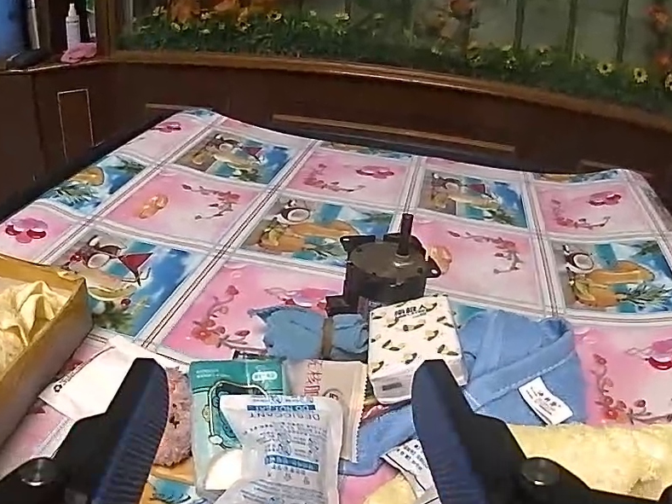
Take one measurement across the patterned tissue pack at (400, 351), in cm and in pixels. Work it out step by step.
Real size ≈ 5.5 cm
Endpoints: (367, 360), (457, 337)
Size in the image = sqrt((457 - 367)^2 + (360 - 337)^2) = 93 px
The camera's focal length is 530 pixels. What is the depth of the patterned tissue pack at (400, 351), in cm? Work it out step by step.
Depth = focal length * real size / size in the image = 530 * 5.5 / 93 = 31.3 cm
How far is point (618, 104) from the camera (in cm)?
121.0
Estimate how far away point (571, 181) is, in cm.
64.3
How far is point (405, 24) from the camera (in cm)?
134.5
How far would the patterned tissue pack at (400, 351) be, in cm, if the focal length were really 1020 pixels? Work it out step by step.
Depth = focal length * real size / size in the image = 1020 * 5.5 / 93 = 60.3 cm
